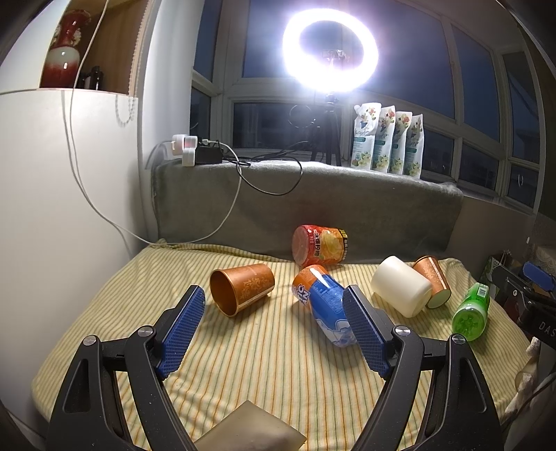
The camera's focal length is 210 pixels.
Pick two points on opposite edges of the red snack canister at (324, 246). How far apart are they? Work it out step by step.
Physical span ≈ 11.6 cm
Edges: (292, 246), (347, 246)
Span in the image = 347 - 292 = 55 px
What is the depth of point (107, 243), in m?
0.37
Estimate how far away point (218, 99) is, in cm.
100.8
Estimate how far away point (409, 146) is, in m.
0.57
